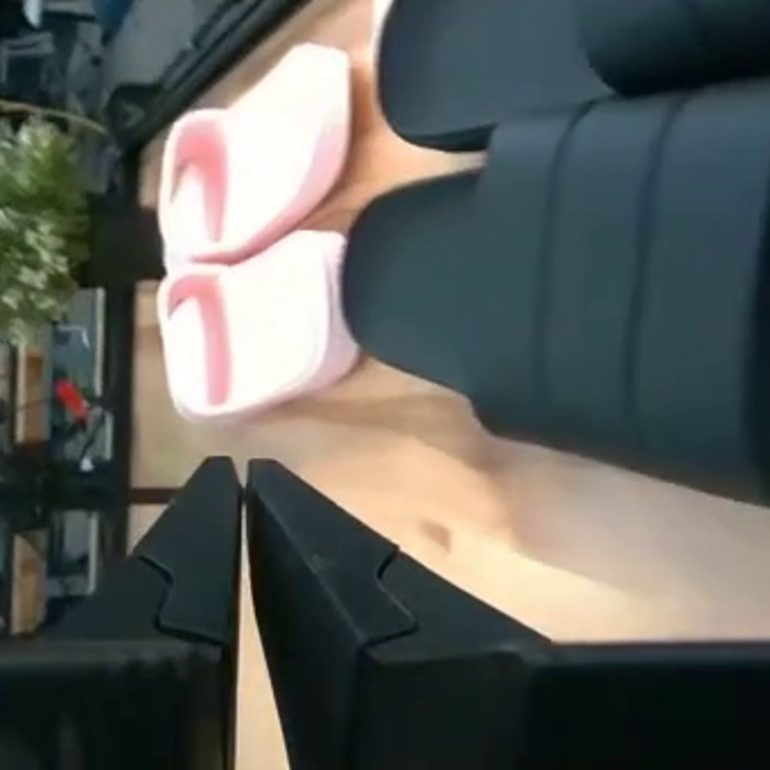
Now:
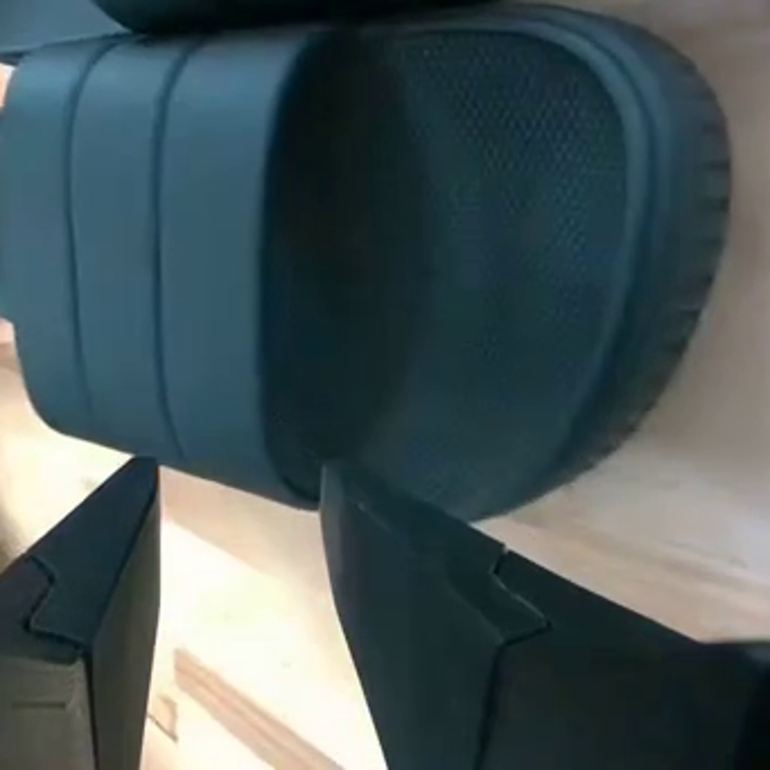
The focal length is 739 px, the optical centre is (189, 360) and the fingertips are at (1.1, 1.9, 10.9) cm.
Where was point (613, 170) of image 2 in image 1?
out of view
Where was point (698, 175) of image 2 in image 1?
out of view
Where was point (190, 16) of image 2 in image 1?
[685, 73]
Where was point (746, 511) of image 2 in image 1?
out of view
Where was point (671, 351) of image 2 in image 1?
out of view
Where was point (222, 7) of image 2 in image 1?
[723, 61]
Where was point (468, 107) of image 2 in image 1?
out of view
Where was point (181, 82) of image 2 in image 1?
[676, 128]
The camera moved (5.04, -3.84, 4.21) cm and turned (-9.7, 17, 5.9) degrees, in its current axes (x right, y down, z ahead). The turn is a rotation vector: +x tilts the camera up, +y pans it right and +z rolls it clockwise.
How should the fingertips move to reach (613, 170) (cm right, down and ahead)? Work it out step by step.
In image 1: out of view, so can't triangulate
Depth by eye ≈ 10.6 cm
Right of the camera = (x − centre x) × depth / focal length = (613 − 189) × 10.6 / 739 = 6.1 cm
Down from the camera = (y − centre y) × depth / focal length = (170 − 360) × 10.6 / 739 = -2.7 cm
From the fingertips = (right, down, depth) − fingertips = (6.1, -2.7, 10.6) − (1.1, 1.9, 10.9) = (5.0, -4.6, -0.3) cm
Between the fingers? no
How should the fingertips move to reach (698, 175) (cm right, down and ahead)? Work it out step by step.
In image 1: out of view, so can't triangulate
Depth by eye ≈ 10.1 cm
Right of the camera ≈ 7.1 cm
Down from the camera ≈ -2.6 cm
From the fingertips = (right, down, depth) − fingertips = (7.1, -2.6, 10.1) − (1.1, 1.9, 10.9) = (6.0, -4.5, -0.8) cm
Between the fingers? no
